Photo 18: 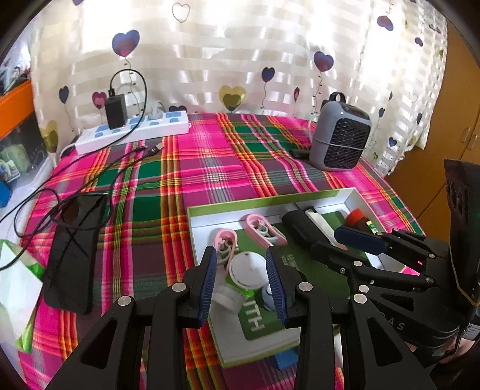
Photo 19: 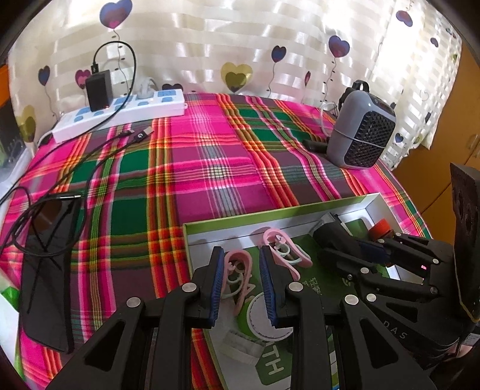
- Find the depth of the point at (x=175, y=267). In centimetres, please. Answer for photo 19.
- Approx. 13.3 cm.
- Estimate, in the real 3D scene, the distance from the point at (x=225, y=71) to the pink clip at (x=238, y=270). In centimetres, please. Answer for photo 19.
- Approx. 38.0 cm.
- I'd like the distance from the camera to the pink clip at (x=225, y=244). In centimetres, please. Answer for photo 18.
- Approx. 17.8 cm.
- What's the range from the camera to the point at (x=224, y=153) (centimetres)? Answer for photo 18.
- Approx. 31.3 cm.
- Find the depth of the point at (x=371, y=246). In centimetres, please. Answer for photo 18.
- Approx. 13.9 cm.
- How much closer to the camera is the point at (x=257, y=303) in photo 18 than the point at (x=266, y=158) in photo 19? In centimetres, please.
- 8.1 cm.
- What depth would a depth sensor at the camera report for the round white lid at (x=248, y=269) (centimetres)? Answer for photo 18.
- Approx. 14.2 cm.
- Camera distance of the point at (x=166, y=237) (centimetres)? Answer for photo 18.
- Approx. 18.6 cm.
